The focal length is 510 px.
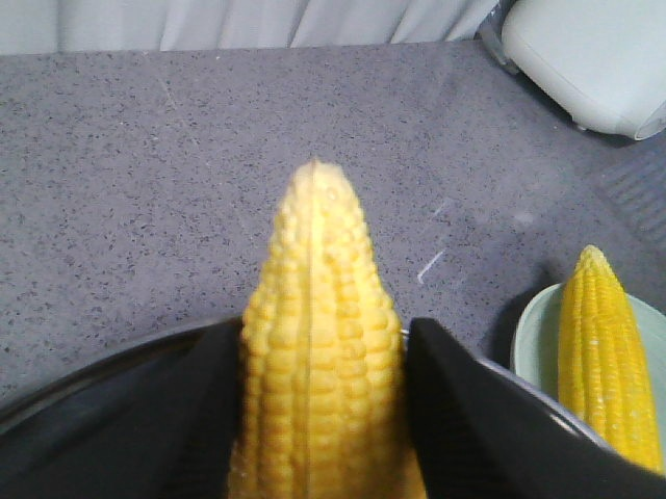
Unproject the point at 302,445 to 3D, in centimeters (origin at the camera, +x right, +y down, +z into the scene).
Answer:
(-0.4, 4.2, 9.9)

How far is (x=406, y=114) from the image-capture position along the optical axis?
473 mm

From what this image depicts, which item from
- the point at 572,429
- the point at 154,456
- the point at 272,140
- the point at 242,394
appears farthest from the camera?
the point at 272,140

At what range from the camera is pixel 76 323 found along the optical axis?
0.25 m

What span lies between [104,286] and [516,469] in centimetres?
24.7

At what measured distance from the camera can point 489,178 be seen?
0.46 m

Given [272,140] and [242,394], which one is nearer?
[242,394]

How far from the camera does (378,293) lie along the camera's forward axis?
0.372 feet

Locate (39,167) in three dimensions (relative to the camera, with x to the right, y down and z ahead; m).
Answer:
(-0.162, -0.032, 0.298)

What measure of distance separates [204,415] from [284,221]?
1.79 inches

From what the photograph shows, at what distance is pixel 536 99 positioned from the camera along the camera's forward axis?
58.3 centimetres

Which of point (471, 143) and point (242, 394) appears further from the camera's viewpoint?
point (471, 143)

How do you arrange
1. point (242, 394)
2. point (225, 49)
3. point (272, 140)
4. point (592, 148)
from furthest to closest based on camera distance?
1. point (592, 148)
2. point (225, 49)
3. point (272, 140)
4. point (242, 394)

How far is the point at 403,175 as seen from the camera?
0.42 m

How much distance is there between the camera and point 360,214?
120 millimetres

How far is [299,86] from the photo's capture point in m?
0.44

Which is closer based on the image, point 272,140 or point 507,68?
point 272,140

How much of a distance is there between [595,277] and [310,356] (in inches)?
11.82

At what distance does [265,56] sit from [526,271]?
0.913 feet

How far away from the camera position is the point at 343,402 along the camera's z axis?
10.1 cm

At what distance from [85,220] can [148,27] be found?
175mm

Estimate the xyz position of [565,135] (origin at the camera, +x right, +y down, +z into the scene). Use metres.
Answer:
(0.261, -0.095, 0.557)

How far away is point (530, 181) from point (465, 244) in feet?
0.43
